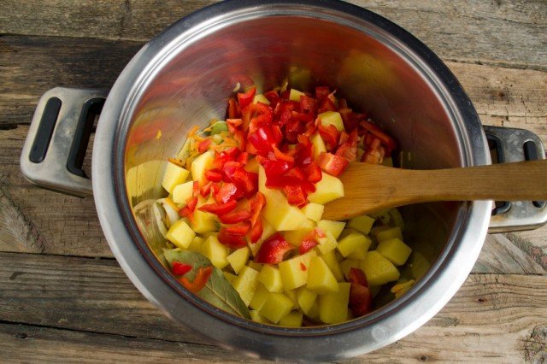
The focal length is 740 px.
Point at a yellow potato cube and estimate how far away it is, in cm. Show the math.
Location: (335, 305)
Edge pixels: (325, 322), (347, 283)
Apparent span = sqrt((347 - 325)^2 + (322 - 283)^2) = 45 px
Real span ≈ 2.7 cm
Depth = focal length * real span / apparent span = 740 * 2.7 / 45 = 44.4 cm
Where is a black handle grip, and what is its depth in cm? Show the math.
Location: (83, 135)
Edge pixels: (72, 173), (95, 97)
Apparent span = sqrt((95 - 72)^2 + (173 - 97)^2) = 79 px
Real span ≈ 4.5 cm
Depth = focal length * real span / apparent span = 740 * 4.5 / 79 = 42.2 cm
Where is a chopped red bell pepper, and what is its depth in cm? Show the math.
Location: (273, 249)
Edge pixels: (255, 261), (286, 241)
Apparent span = sqrt((286 - 255)^2 + (261 - 241)^2) = 37 px
Real span ≈ 2.3 cm
Depth = focal length * real span / apparent span = 740 * 2.3 / 37 = 46.0 cm
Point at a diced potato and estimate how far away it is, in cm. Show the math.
Location: (279, 208)
Edge pixels: (258, 167), (295, 229)
Apparent span = sqrt((295 - 258)^2 + (229 - 167)^2) = 72 px
Real span ≈ 4.4 cm
Depth = focal length * real span / apparent span = 740 * 4.4 / 72 = 45.2 cm
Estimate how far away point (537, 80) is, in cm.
55.8
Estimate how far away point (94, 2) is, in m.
0.562
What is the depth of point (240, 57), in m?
0.481
